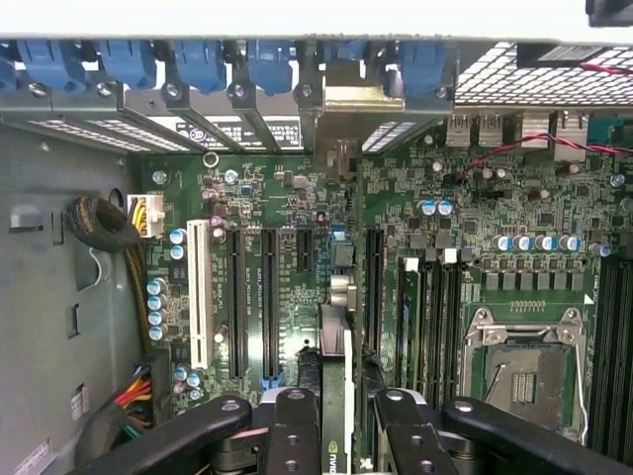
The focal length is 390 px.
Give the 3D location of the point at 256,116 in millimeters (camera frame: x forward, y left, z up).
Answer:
(131, 20, 42)

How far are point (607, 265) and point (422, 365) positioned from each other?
127 mm

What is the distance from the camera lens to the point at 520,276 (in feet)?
0.75

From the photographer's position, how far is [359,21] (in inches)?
2.98

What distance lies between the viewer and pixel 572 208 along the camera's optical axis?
23.1 centimetres

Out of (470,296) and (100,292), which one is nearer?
(100,292)

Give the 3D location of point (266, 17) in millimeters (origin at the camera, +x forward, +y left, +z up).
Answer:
(76, 10, 44)

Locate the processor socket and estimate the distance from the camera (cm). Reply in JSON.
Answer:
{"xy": [514, 366], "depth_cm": 23.8}

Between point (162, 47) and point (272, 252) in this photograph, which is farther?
point (272, 252)

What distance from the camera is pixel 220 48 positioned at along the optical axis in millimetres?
106

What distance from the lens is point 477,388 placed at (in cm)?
23.9

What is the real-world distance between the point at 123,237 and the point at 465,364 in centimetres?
20.5

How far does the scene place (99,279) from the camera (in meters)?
0.18

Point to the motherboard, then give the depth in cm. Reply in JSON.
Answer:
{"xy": [297, 198], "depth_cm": 22.8}

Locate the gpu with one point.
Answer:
(336,346)

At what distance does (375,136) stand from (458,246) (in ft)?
0.34

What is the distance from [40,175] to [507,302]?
0.25 metres

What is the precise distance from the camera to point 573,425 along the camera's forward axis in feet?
0.80

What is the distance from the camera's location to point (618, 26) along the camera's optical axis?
0.08 meters

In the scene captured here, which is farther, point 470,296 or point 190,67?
point 470,296
